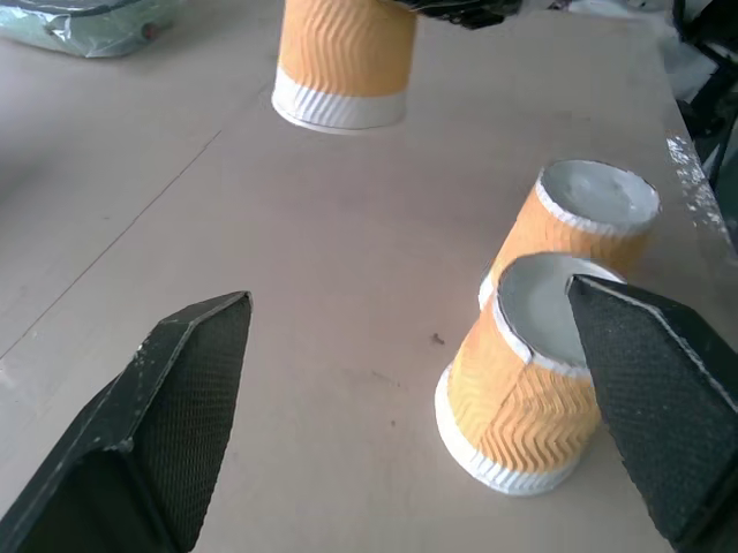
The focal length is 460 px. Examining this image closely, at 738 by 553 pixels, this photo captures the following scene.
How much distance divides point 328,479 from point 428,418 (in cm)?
5.3

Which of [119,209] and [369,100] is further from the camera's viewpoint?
[119,209]

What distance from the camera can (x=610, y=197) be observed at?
7.79 inches

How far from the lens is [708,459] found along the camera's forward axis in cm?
6.1

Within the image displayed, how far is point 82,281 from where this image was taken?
0.854 ft

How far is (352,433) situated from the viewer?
0.206 metres

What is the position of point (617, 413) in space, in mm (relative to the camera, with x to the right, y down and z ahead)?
(46, 25, 83)

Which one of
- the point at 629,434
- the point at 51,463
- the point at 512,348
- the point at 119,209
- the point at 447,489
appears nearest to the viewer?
the point at 51,463

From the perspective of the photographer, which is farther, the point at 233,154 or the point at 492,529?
the point at 233,154

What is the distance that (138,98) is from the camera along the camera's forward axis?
1.333 feet

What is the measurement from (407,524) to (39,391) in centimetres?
18.1

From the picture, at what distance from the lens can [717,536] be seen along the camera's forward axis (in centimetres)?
6.1

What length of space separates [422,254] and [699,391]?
8.70 inches

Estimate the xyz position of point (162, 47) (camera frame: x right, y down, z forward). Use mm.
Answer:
(-218, -240, 471)

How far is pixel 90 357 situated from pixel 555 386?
216mm

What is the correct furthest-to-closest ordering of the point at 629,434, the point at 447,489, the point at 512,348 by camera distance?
1. the point at 447,489
2. the point at 512,348
3. the point at 629,434

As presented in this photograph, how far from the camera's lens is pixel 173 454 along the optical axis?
0.212 feet

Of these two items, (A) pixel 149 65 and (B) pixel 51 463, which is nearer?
(B) pixel 51 463

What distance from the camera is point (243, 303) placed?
97mm

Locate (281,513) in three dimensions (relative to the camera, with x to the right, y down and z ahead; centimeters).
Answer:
(-3.6, 9.7, 18.5)

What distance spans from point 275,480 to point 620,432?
5.99 inches

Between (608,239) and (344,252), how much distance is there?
148 mm

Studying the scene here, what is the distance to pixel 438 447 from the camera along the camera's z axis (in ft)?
0.672
